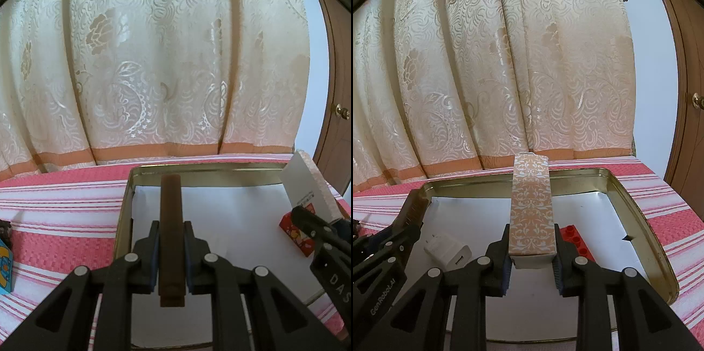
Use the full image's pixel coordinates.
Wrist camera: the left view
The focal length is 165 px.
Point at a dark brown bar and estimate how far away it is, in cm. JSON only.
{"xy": [170, 215], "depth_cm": 11.1}
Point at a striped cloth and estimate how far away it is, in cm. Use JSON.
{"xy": [63, 215], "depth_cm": 20.5}
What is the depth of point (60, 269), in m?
0.138
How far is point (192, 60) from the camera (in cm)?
22.8
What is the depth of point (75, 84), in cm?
22.8
